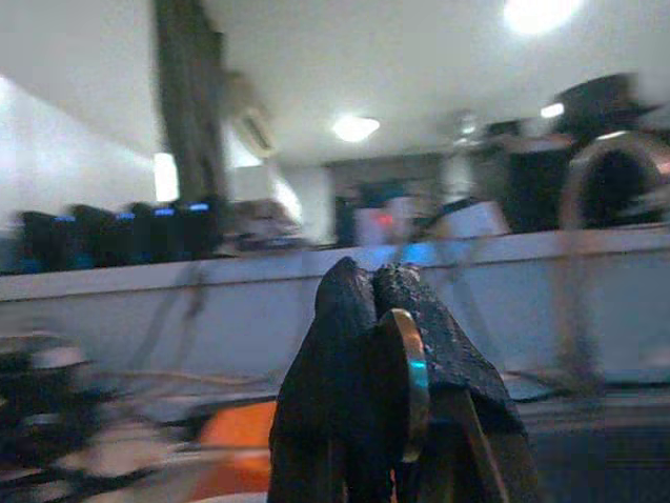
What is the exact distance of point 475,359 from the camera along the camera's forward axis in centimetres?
6.8

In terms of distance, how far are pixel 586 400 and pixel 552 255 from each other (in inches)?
7.56

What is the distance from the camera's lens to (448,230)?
1.922 feet

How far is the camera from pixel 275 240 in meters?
0.567

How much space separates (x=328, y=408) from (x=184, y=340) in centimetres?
60.7

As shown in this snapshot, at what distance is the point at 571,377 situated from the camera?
0.560 metres

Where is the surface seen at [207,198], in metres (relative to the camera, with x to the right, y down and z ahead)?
(-0.201, -0.083, 0.673)

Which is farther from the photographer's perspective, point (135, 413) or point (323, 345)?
point (135, 413)

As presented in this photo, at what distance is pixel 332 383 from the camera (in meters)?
0.064

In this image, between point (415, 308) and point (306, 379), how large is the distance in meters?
0.023

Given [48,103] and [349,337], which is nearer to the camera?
[349,337]

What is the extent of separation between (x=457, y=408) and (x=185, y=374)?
24.27 inches

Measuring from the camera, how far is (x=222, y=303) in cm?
61.5

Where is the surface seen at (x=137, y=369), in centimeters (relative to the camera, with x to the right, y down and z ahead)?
(-28.9, 17.3, 62.0)

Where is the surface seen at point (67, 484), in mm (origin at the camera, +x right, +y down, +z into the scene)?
(-264, 230, 420)

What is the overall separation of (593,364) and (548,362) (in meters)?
0.057

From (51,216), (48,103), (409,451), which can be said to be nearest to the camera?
(409,451)

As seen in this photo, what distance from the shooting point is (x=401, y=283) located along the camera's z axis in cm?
8.3

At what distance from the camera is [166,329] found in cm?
62.0

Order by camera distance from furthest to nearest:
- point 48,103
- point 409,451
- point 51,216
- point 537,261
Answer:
1. point 48,103
2. point 51,216
3. point 537,261
4. point 409,451

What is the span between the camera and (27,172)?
0.782 metres

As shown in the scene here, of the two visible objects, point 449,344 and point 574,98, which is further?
point 574,98

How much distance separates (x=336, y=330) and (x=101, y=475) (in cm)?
49.6
